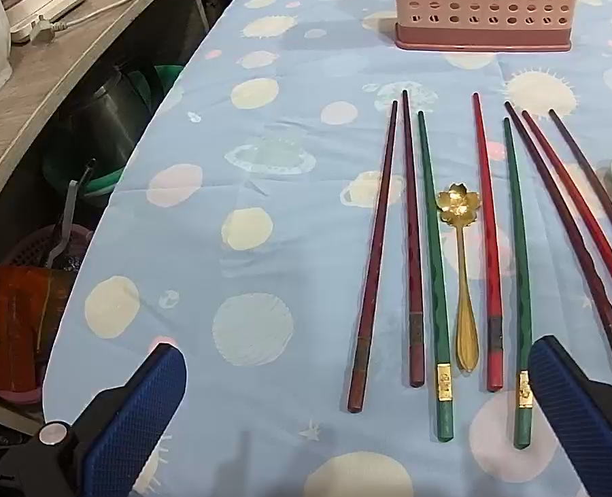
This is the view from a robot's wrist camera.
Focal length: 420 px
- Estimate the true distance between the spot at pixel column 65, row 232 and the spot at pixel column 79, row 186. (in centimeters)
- The distance is about 7 cm.
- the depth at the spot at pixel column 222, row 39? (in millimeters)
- The spot at pixel column 222, row 39 sits about 452 mm away.
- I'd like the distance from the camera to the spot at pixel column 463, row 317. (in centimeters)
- About 21 cm from the camera.
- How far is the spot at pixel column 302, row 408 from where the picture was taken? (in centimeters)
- The depth is 20 cm.
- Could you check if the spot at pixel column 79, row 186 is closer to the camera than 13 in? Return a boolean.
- false
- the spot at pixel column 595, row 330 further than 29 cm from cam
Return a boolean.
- false
